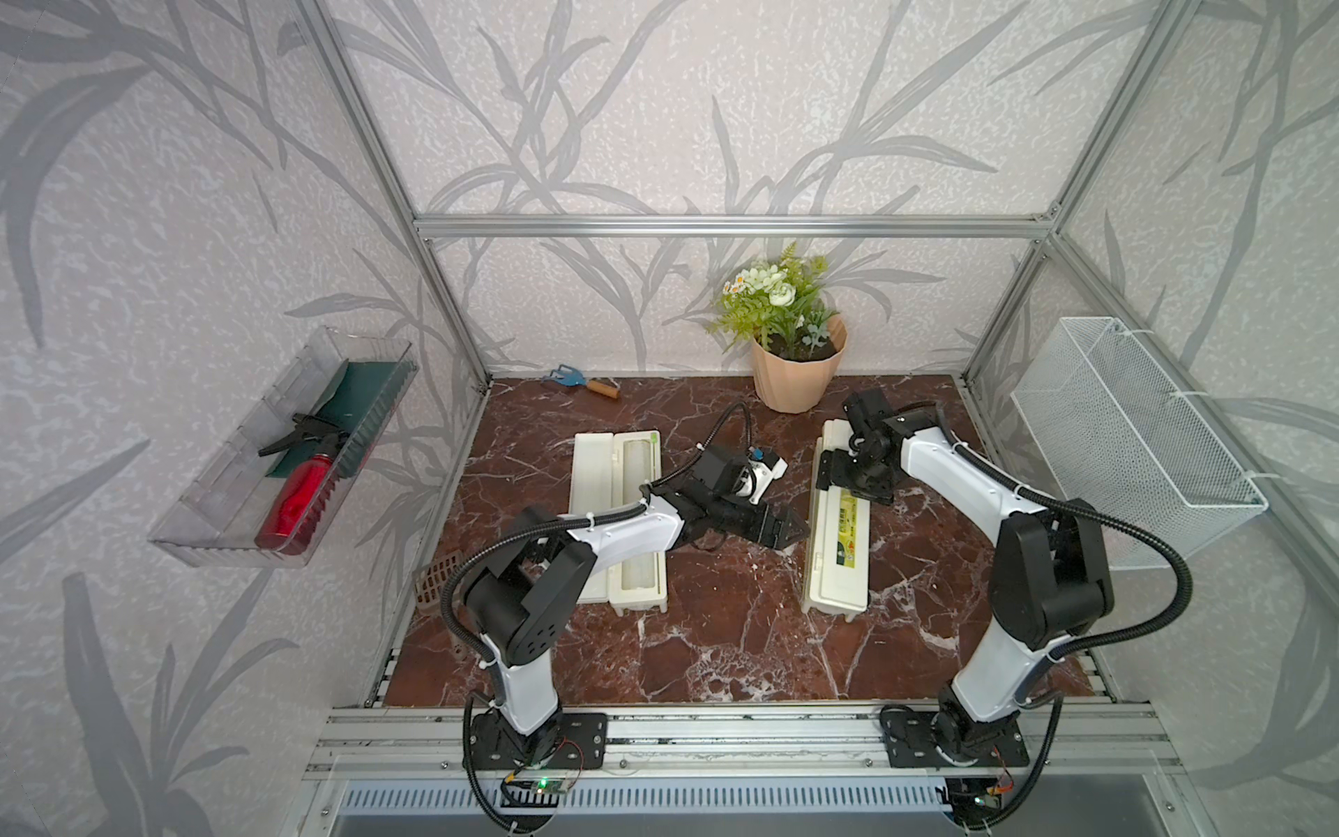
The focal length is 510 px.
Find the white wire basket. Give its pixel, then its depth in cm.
(1142, 469), 64.5 cm
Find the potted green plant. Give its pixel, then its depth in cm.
(777, 304), 94.1 cm
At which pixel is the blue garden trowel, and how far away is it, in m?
(563, 374), 1.244 m
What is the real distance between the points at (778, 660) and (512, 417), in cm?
75.4
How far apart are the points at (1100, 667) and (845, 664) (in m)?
0.44
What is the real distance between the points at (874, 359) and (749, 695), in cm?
81.0
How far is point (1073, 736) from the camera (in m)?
0.77
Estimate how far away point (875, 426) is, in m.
0.70
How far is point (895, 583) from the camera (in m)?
0.91
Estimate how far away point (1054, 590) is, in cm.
48.1
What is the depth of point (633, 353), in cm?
122.8
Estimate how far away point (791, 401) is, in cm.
111.3
